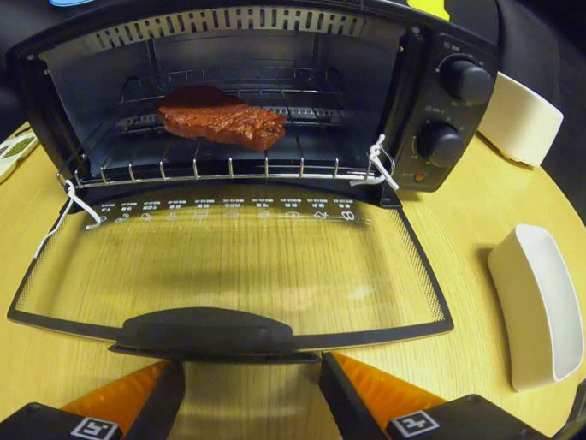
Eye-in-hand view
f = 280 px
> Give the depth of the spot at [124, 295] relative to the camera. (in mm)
That's 162 mm.
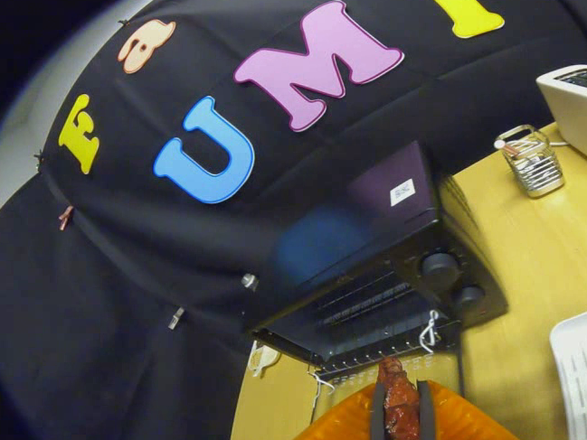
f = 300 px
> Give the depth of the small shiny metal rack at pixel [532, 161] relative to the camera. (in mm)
That's 341 mm.
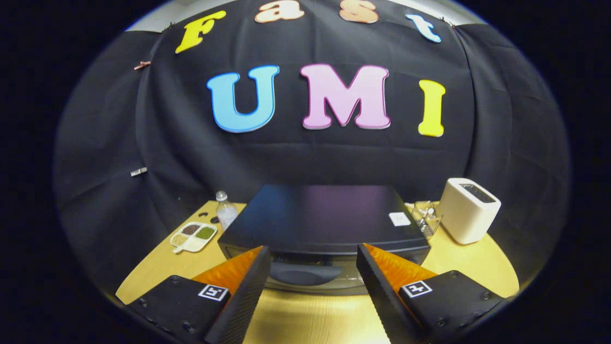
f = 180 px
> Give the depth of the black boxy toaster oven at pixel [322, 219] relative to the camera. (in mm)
That's 286 mm.
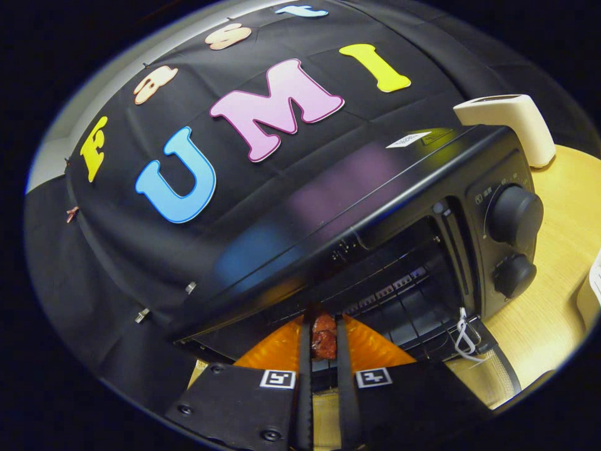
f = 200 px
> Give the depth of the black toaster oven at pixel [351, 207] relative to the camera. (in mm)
That's 99 mm.
